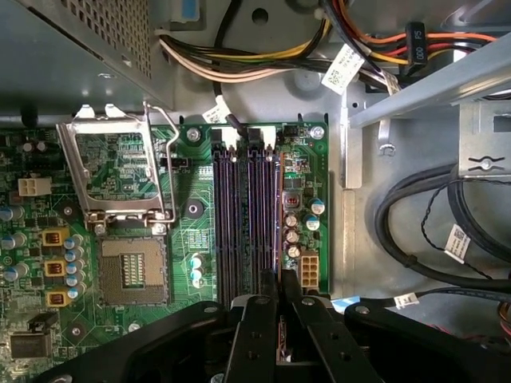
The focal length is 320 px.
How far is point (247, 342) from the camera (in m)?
0.087
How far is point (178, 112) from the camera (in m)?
0.191
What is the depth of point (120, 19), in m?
0.115
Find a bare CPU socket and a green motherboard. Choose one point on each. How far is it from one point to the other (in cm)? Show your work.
Bare CPU socket: at (132, 267), depth: about 18.8 cm
Green motherboard: at (192, 209), depth: about 18.6 cm
Difference across the image: about 5.1 cm
Depth difference = 18.8 - 18.6 = 0.2 cm
Distance = sqrt(difference across the image^2 + depth difference^2) = sqrt(5.1^2 + 0.2^2) = 5.1 cm
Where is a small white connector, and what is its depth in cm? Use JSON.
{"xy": [310, 270], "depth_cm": 17.9}
